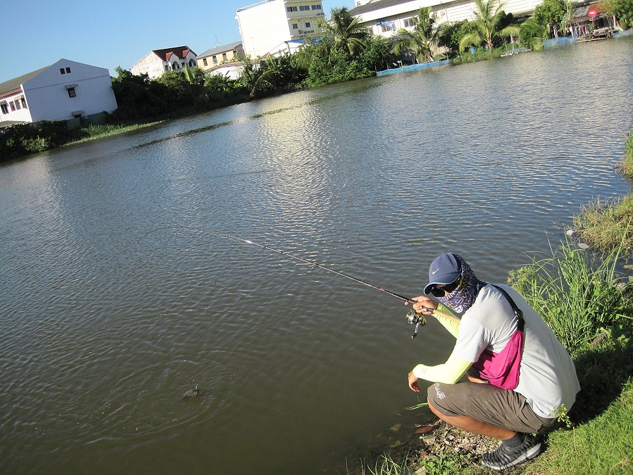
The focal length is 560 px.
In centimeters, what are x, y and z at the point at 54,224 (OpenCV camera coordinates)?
(-733, -36, 1559)

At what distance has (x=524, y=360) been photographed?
11.4 ft

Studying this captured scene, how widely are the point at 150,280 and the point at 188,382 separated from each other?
3702 millimetres

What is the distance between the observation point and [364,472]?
4.58 m

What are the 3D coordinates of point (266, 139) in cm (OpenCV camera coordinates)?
(-211, -415, 2370)

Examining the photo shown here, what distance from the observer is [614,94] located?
17.2 m

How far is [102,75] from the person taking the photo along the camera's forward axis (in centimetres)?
5059

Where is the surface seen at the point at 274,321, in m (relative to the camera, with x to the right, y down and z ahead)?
(-0.58, 1.15, 7.65)

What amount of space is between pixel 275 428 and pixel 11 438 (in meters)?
3.06

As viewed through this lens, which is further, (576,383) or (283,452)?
(283,452)

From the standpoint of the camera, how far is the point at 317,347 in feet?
22.4

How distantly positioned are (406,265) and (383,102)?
69.1ft

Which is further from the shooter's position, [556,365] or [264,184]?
[264,184]

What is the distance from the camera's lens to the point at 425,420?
5059 mm

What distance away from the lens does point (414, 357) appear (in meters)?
6.11

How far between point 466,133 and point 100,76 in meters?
43.1

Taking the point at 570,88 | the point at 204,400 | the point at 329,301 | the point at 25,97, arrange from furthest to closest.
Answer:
the point at 25,97
the point at 570,88
the point at 329,301
the point at 204,400

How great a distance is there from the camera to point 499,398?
365 cm

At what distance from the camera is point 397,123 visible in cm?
2053

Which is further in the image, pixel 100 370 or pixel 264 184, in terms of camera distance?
pixel 264 184

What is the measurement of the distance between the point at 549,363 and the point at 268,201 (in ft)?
34.8

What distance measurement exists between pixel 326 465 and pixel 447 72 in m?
37.1

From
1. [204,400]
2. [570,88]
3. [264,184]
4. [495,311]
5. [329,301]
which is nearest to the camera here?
[495,311]
